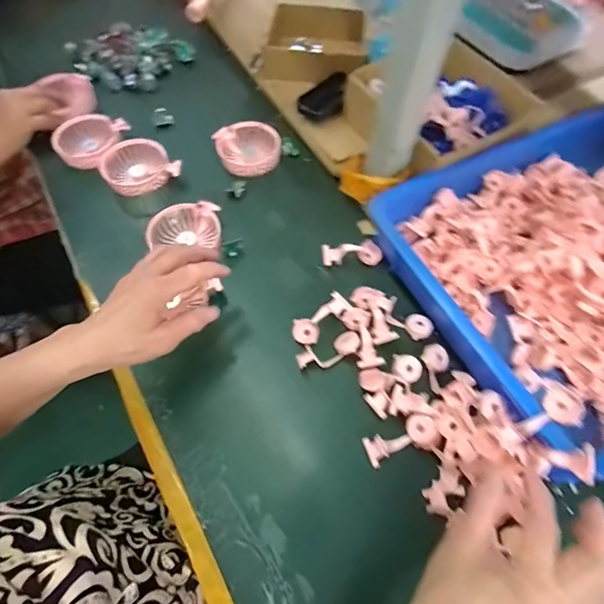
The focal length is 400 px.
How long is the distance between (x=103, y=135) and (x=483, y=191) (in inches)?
21.85

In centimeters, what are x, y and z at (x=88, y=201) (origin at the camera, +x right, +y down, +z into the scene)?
(-33.8, -16.0, 62.9)

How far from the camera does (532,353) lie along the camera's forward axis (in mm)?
437

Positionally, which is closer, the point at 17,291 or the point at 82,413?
the point at 17,291

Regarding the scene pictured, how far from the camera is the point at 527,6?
0.669m

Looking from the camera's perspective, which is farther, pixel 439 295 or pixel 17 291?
pixel 17 291

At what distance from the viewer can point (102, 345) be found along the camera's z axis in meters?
0.343

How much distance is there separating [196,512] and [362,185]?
417mm

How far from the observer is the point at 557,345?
45.1cm

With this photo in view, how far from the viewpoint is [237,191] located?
0.563 metres

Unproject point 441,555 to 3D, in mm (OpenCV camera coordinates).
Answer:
(105, 191, 300)

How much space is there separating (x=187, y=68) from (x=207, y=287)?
1.541ft

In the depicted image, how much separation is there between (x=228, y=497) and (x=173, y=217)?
1.179ft

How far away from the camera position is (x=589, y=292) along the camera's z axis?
42.5 cm

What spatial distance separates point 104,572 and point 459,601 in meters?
0.242

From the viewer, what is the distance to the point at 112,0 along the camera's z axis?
0.830m

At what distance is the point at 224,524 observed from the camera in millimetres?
388

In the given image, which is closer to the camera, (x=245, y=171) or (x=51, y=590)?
(x=51, y=590)

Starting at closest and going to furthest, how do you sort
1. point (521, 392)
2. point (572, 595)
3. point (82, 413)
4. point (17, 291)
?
1. point (572, 595)
2. point (521, 392)
3. point (17, 291)
4. point (82, 413)

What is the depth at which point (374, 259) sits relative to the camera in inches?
20.22

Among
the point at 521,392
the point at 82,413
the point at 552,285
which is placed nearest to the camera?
the point at 521,392

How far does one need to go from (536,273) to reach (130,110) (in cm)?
66.4

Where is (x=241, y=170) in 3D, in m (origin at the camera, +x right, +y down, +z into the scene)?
(-0.088, -0.191, 0.576)
